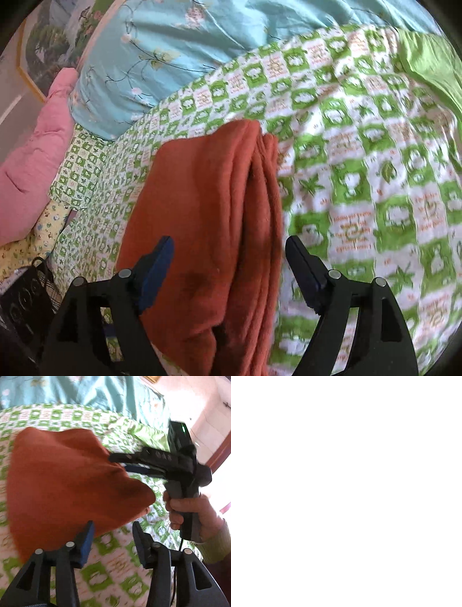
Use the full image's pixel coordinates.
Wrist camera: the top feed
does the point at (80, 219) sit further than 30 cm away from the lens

yes

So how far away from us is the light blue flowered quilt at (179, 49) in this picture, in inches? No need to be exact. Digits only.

11

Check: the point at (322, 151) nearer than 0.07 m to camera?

no

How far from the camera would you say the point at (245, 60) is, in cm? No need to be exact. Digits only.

26

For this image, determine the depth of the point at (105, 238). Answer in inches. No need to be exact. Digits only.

14

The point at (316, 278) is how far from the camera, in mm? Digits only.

68

